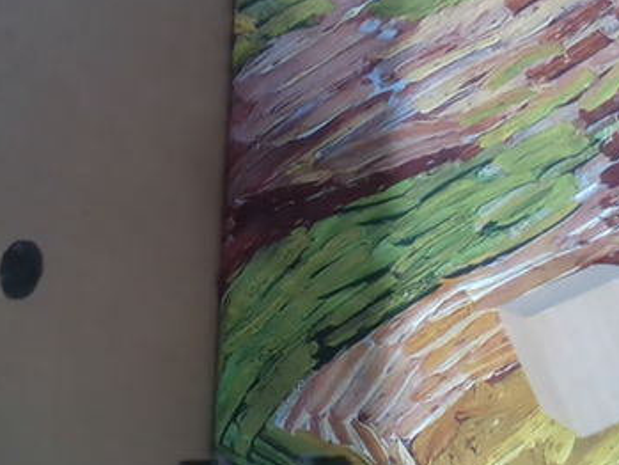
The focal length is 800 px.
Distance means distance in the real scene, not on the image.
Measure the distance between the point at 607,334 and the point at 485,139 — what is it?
0.393 feet

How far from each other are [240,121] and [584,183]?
185 mm

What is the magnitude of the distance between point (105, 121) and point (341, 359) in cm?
17.7

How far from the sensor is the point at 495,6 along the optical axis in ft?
1.418

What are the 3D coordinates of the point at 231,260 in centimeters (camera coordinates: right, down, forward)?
(-4.1, 1.4, 41.9)

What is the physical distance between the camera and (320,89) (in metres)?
0.426

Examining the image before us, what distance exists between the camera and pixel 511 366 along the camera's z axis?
427 mm

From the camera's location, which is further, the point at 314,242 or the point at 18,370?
the point at 314,242

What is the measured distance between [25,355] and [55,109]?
0.308 feet

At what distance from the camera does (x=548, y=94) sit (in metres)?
0.432

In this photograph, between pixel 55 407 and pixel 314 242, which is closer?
pixel 55 407

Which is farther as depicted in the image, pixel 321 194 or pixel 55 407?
pixel 321 194

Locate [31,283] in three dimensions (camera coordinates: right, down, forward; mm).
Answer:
(-103, 19, 294)

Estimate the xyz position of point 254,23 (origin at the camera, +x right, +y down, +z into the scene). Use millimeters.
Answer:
(-29, -110, 424)

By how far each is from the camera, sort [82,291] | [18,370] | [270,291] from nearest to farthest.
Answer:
[18,370]
[82,291]
[270,291]

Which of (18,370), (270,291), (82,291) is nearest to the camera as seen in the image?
(18,370)

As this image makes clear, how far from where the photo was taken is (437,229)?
42.7 centimetres

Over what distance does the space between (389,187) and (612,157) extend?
4.68 inches

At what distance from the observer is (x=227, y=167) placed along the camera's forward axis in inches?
16.54

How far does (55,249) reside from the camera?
0.306 meters

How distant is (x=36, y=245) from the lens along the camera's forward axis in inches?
11.65

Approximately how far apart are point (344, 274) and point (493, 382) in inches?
3.83

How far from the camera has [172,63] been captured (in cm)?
37.8
